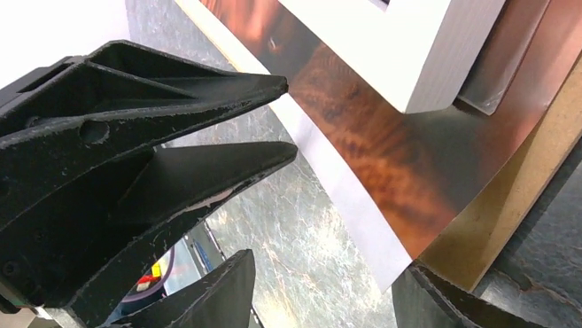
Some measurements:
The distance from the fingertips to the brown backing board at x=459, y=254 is 5.1 cm.
